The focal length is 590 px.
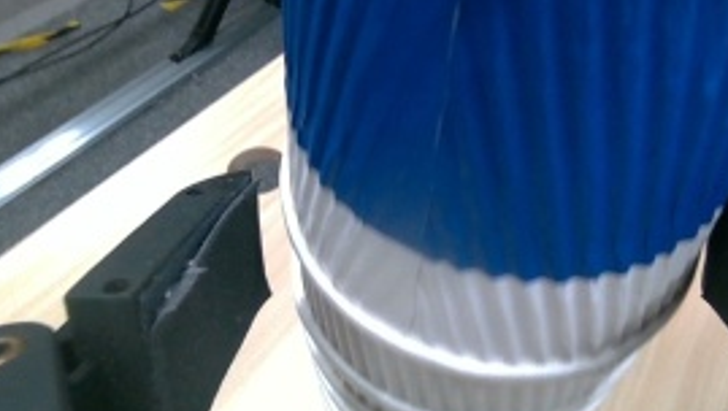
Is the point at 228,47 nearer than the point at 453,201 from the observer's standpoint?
No

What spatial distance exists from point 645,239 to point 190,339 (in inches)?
2.23

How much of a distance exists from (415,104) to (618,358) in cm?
4.6

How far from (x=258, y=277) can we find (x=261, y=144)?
423mm

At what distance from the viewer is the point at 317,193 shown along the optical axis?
3.01 inches

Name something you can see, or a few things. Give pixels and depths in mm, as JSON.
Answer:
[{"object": "blue cup", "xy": [531, 44], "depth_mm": 48}]

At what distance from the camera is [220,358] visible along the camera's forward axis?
87 millimetres

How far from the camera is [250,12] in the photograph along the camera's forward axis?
1.70m

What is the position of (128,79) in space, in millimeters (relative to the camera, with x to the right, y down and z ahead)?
(-582, -317, 1516)

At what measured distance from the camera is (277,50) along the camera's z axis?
1.61 m

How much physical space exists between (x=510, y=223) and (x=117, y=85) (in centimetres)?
160.0

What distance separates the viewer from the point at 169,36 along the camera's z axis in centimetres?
163.0

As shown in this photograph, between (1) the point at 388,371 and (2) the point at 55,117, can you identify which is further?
(2) the point at 55,117

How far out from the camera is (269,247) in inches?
17.64

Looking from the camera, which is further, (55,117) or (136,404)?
(55,117)

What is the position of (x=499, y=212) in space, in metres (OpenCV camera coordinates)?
(0.014, 0.001, 0.060)

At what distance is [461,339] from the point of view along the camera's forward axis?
74 mm

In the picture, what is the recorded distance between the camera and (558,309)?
3.17 inches
